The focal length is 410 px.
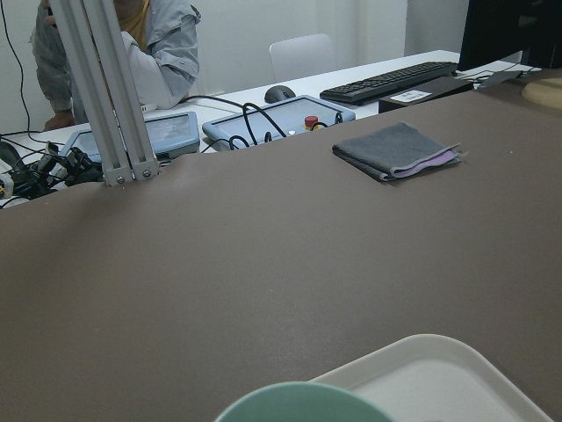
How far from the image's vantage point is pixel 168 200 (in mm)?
487

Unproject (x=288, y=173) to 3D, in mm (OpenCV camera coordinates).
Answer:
(9, -51, 524)

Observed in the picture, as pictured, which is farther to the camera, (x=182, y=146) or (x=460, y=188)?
(x=182, y=146)

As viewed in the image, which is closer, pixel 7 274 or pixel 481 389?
pixel 481 389

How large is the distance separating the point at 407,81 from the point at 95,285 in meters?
1.015

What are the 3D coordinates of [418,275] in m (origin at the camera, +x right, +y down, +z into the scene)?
(0.114, 0.052, 0.341)

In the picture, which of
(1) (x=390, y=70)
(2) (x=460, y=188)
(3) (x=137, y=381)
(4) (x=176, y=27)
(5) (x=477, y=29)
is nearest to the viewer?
(3) (x=137, y=381)

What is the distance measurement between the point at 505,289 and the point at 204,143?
0.710m

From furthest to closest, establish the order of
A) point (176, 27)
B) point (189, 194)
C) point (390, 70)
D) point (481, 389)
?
point (390, 70)
point (176, 27)
point (189, 194)
point (481, 389)

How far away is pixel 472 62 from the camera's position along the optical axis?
0.767 m

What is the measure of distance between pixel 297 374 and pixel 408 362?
73mm

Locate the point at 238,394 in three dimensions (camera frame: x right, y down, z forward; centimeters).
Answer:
(-2.7, 11.5, 26.0)

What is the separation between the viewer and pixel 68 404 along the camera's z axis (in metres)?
0.263

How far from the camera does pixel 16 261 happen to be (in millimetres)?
406

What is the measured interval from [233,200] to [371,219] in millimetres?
159

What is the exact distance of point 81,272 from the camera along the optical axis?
380 millimetres

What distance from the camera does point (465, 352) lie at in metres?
0.259

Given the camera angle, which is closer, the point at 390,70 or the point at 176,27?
the point at 176,27

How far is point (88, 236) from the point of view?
0.435m

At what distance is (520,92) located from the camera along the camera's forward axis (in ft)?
2.387

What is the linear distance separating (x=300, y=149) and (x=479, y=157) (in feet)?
0.770

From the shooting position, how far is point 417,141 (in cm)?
54.8

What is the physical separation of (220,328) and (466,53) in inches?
27.28
